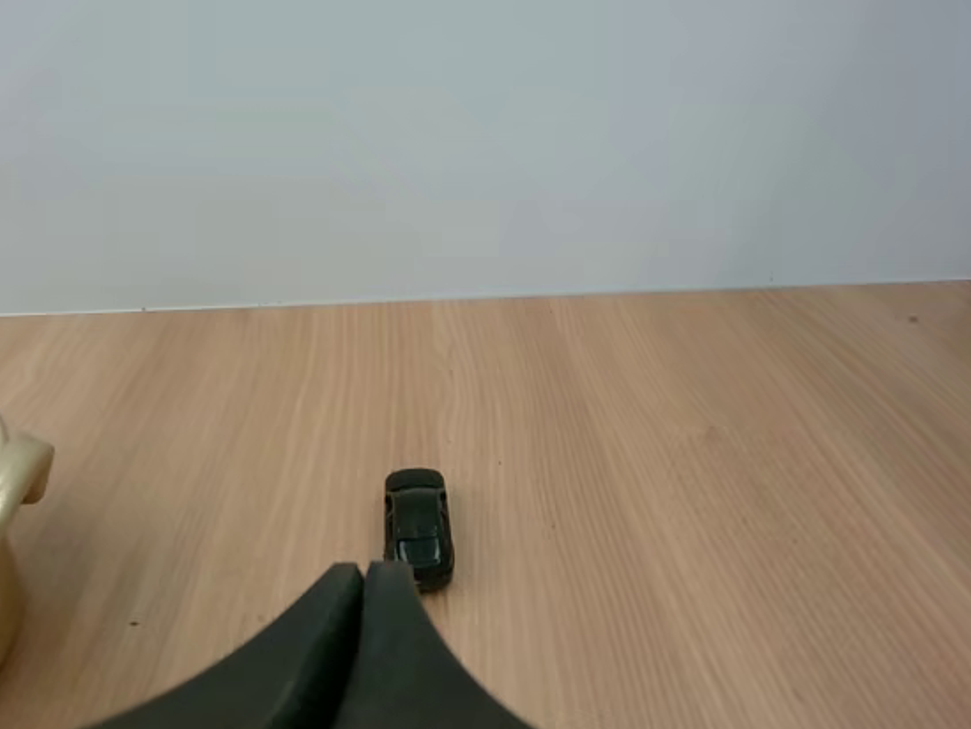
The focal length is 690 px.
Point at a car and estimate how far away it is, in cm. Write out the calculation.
Position in the image: (416, 508)
Edge pixels: (386, 529), (450, 529)
Apparent span = 450 - 386 = 64 px
True span ≈ 2.6 cm
Depth = focal length · true span / apparent span = 690 · 2.6 / 64 = 28.0 cm
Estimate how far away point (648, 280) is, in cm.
49.2
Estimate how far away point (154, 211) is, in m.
0.444
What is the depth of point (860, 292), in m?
0.487
